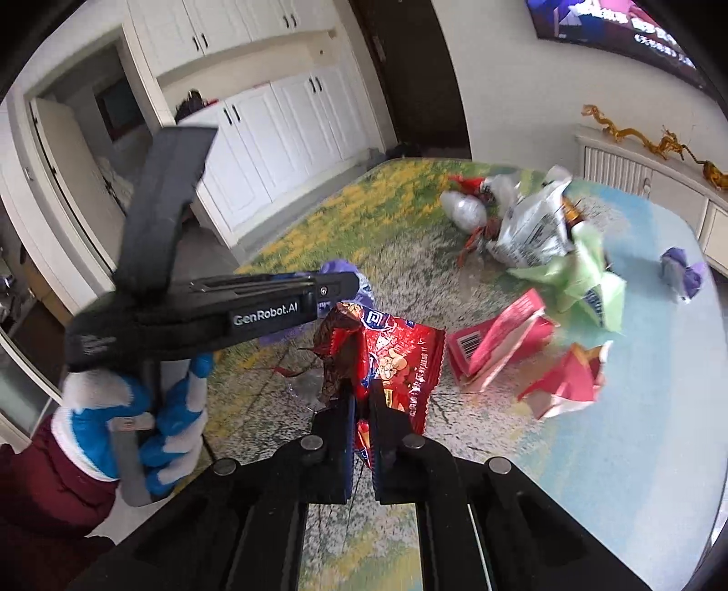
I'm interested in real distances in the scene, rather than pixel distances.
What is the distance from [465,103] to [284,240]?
1355 millimetres

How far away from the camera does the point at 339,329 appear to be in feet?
0.416

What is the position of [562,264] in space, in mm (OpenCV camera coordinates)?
(125, -32, 138)

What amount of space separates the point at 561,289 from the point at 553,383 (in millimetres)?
74

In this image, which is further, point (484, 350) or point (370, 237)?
point (370, 237)

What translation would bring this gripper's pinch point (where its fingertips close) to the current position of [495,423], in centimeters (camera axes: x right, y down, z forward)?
(7.7, 2.4, 1.0)

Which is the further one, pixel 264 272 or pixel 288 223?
pixel 288 223

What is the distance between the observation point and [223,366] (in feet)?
0.784

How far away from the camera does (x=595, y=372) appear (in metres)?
0.106

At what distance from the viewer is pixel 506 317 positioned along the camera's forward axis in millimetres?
152

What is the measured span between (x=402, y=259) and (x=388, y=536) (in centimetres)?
23.2

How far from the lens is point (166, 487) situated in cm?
11.6

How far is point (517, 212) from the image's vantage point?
0.190m

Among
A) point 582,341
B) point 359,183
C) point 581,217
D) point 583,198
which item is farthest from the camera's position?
point 359,183

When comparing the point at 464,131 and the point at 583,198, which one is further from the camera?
the point at 464,131

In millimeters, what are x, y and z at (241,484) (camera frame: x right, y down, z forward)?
(-32, 45, 60)

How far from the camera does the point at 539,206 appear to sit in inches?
6.81

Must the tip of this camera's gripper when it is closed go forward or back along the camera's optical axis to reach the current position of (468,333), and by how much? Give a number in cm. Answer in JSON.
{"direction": "forward", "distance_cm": 3.3}

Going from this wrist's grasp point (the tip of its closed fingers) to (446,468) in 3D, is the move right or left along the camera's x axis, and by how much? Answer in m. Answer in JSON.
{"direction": "right", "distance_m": 0.022}

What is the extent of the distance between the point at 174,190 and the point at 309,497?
0.115 metres

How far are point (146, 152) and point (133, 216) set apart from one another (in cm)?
2.6

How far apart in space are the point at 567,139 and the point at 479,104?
46.7 cm

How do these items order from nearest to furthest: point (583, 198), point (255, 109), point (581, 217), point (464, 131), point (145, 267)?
point (145, 267), point (581, 217), point (583, 198), point (255, 109), point (464, 131)

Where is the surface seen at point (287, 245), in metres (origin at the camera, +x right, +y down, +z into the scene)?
(-0.098, -0.098, 0.370)

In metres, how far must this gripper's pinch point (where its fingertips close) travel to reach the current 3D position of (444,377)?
0.067

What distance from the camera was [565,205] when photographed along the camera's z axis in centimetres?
18.4

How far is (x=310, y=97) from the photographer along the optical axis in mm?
1580
